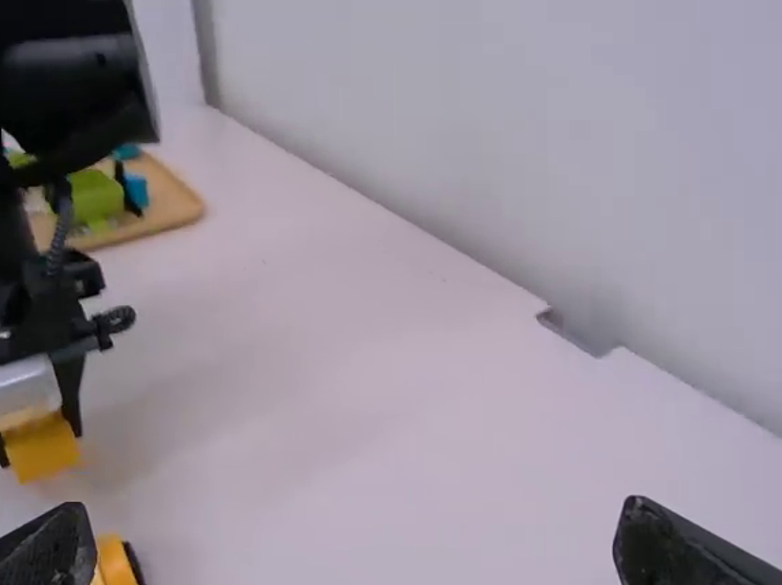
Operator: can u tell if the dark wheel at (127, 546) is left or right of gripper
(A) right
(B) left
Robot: B
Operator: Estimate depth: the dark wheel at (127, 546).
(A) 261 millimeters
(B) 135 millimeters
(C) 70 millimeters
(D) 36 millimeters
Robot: A
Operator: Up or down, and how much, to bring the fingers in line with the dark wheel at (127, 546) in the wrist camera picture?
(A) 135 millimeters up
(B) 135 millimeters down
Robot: B
